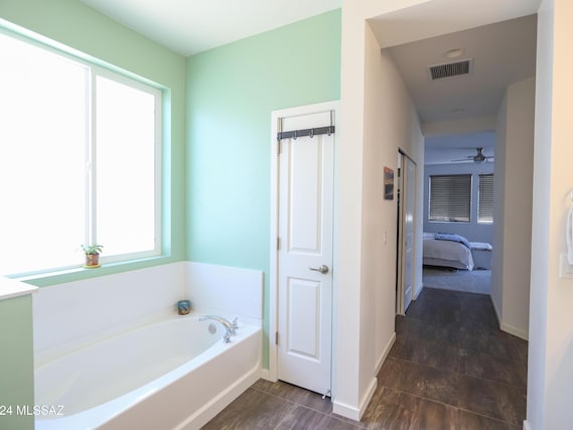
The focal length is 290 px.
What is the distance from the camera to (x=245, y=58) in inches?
97.8

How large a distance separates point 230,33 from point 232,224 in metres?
1.58

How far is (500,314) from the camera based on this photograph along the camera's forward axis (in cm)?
332

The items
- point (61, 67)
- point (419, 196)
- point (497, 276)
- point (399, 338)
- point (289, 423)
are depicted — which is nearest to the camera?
point (289, 423)

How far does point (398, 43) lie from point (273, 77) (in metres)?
0.95

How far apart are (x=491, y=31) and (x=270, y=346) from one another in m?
3.03

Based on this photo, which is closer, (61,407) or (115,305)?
(61,407)

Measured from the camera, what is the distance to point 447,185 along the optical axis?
804cm

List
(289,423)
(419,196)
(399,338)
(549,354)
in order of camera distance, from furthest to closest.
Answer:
1. (419,196)
2. (399,338)
3. (289,423)
4. (549,354)

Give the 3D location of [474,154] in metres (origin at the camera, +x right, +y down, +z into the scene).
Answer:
(4.40, -1.41, 6.60)

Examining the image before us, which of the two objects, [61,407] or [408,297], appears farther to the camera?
[408,297]

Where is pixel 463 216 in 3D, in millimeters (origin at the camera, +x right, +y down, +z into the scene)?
(4893, 28, 7818)

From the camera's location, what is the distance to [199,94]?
276cm

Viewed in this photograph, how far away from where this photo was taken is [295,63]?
87.8 inches

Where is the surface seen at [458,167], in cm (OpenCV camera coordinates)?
(476, -131, 784)

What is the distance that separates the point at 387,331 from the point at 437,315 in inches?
52.4

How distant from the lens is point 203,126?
274 centimetres

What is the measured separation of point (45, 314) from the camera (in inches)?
77.9

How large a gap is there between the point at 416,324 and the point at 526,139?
241cm

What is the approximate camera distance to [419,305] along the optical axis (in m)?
4.12

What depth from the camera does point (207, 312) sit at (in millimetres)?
2708

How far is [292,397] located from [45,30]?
3.00m
